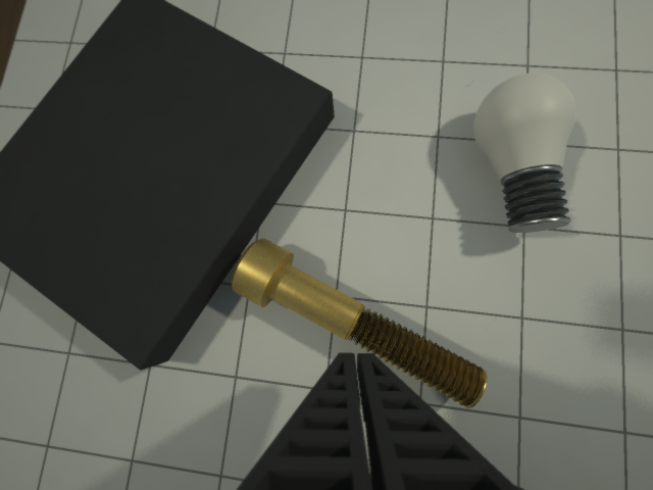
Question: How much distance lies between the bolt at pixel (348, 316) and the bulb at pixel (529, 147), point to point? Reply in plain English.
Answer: 4.4 inches

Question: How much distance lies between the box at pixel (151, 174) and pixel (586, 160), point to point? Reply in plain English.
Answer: 9.2 inches

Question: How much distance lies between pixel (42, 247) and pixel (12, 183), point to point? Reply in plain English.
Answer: 1.6 inches

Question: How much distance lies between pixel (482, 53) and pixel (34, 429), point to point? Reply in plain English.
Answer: 13.0 inches

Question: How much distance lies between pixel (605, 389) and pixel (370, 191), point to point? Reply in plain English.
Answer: 6.0 inches

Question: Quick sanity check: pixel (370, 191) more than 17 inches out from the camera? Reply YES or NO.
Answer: NO.

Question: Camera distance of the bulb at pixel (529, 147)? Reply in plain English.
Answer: Depth: 5.9 inches.

